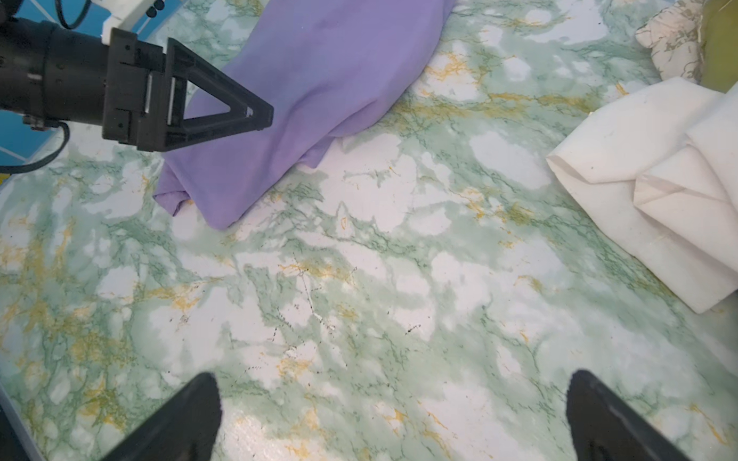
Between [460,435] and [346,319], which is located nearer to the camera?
[460,435]

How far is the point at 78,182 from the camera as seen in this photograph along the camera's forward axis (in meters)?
0.479

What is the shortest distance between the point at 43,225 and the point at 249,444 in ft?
1.239

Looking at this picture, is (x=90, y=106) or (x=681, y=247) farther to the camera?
(x=681, y=247)

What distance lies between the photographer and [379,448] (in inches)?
11.82

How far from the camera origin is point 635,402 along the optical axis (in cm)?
26.4

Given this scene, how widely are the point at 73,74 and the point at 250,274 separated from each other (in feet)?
0.692

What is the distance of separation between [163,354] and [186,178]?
165 millimetres

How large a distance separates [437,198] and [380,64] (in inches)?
6.27

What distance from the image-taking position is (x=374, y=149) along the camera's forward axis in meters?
0.385

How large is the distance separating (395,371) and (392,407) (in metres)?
0.025

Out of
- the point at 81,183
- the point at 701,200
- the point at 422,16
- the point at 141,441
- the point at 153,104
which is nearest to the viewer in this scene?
the point at 141,441

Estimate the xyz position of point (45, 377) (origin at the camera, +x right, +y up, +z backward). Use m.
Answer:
(-0.325, -0.135, -0.399)

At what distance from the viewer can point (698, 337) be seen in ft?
0.866

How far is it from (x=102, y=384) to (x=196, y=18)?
18.76 inches

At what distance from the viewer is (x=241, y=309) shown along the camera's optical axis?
1.203 feet

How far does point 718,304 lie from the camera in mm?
265

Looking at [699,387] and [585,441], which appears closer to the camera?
[585,441]

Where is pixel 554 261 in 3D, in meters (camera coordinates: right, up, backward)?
(0.161, -0.024, -0.304)

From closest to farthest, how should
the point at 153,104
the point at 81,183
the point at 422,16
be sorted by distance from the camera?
the point at 153,104
the point at 422,16
the point at 81,183

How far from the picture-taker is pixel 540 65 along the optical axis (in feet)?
1.192

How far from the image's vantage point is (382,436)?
30.2 centimetres

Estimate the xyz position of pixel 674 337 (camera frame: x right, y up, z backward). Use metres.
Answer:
(0.231, -0.075, -0.268)
